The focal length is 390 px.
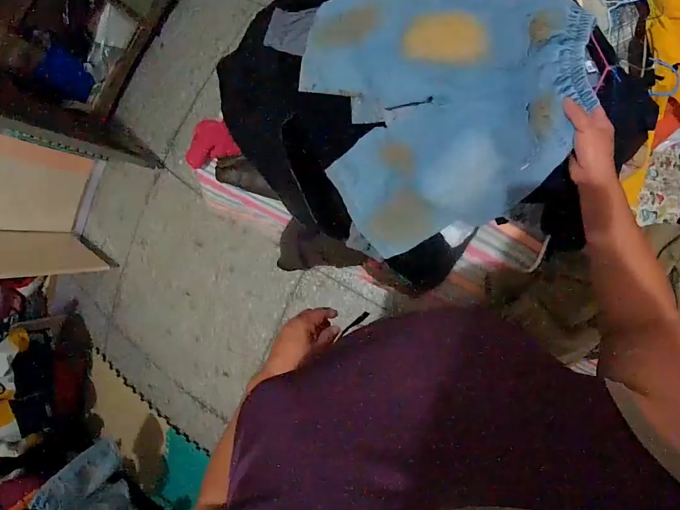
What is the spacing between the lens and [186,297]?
1.477 metres

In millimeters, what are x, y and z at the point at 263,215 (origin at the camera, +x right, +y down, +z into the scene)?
(-187, -91, 935)

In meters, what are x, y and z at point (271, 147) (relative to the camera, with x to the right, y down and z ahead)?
(-0.152, -0.220, 0.796)

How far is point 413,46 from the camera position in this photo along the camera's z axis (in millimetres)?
632

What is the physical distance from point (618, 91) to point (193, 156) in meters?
0.891

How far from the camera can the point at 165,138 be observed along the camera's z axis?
150.8 cm

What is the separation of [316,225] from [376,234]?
0.140 meters

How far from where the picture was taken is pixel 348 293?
1.357 m

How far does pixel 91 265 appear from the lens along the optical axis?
156.7 cm

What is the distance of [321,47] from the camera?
709 mm

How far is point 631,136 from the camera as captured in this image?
45.0 centimetres

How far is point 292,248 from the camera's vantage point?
0.994m

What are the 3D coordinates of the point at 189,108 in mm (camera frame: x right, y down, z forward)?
(-682, -593, 1517)

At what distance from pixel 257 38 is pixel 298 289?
0.877 metres

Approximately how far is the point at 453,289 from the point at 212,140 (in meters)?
0.634

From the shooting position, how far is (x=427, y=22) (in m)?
0.613

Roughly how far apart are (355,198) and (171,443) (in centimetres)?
144.1

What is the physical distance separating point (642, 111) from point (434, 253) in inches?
19.00
